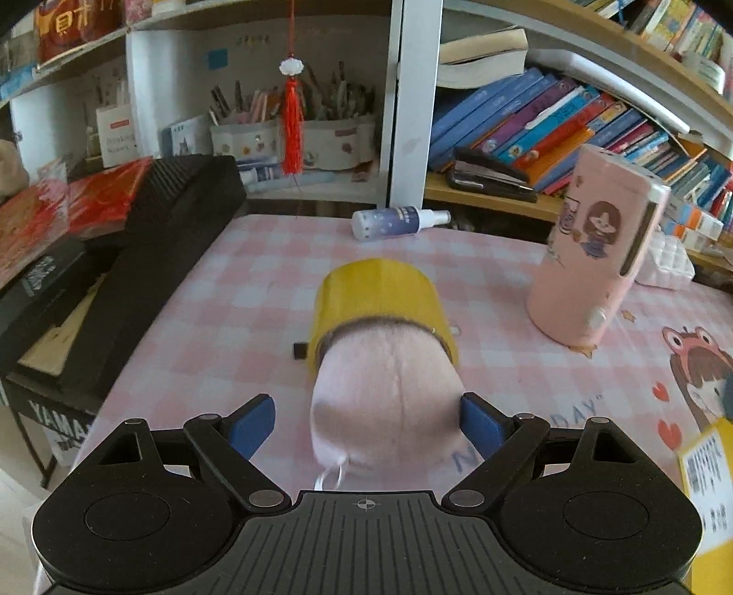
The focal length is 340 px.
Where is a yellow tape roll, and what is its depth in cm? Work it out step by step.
Pixel: (376, 293)
Edges: (314, 319), (442, 308)
Size in the image = √((442 - 314)² + (319 - 308)²) = 128 px
Actual size ≈ 7.1 cm
Distance from the camera = focal length × actual size / size in the image = 340 × 7.1 / 128 = 18.9 cm
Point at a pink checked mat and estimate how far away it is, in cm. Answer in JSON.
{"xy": [257, 321], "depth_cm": 27.0}
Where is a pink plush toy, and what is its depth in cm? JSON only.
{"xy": [385, 389], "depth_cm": 14.5}
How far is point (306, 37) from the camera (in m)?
0.472
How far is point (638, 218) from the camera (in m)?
0.177
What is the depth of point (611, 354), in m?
0.264
